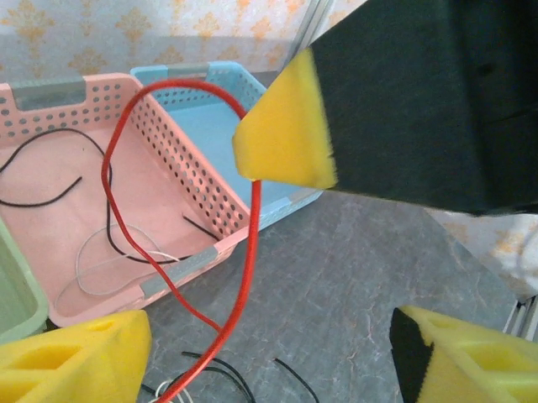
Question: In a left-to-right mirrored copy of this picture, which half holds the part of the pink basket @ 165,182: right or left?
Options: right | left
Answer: right

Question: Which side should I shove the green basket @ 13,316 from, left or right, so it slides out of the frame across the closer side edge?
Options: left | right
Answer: right

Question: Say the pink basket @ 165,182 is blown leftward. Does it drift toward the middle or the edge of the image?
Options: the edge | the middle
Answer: the edge

